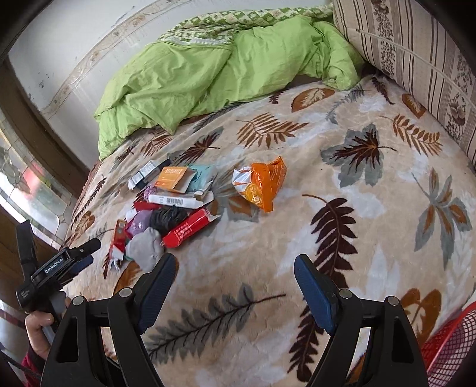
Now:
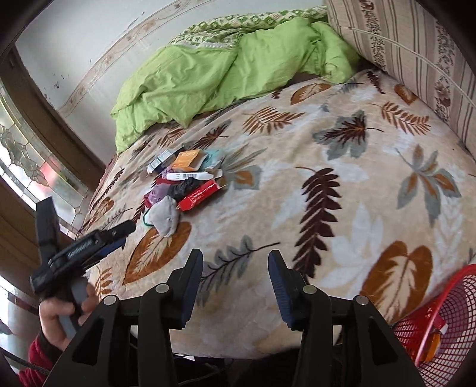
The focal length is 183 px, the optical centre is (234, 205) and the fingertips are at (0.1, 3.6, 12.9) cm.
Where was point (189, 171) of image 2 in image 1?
[174, 194]
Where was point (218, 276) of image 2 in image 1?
[214, 328]
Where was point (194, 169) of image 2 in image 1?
[180, 192]
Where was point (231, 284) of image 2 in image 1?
[229, 338]
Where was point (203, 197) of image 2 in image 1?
[191, 232]
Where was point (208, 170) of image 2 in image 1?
[196, 196]
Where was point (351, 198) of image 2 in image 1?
[367, 239]
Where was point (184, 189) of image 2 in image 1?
[167, 222]
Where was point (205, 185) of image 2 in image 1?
[193, 216]
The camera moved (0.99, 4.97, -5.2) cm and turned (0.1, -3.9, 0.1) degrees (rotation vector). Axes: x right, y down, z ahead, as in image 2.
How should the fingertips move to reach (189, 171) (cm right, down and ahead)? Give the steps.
Same point in image 1: (174, 194)
Lens distortion: small
Without the rotation = (174, 194) rotated by (-0.1, 3.9, -0.1) degrees = (188, 195)
Disparity in y = 195 - 171 = 24 px
Pixels from centre = 195 - 205 = -10 px
Depth = (focal length * move down - pixels from centre * move ahead) / disparity = (183 * 4.97 - (-10) * (-5.2)) / 24 = (909.51 - 52) / 24 = 857.51 / 24 = 35.7 cm
Right of the camera ~ -9.3 cm
Down from the camera ~ -7.0 cm
From the fingertips = (right, down, depth) - fingertips = (-9.3, -7.0, 35.7) - (0.1, 3.6, 12.9) = (-9.4, -10.6, 22.8) cm
If I closed now, would that point be between the fingertips? no
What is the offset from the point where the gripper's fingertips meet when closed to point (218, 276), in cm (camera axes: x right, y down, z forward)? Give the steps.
Same point in image 1: (214, 328)
Lens distortion: too large to triangulate
Depth ~ 23.0 cm
Right of the camera ~ -2.1 cm
Down from the camera ~ 9.4 cm
From the fingertips = (right, down, depth) - fingertips = (-2.1, 9.4, 23.0) - (0.1, 3.6, 12.9) = (-2.2, 5.8, 10.1) cm
If I closed now, would that point be between the fingertips? no
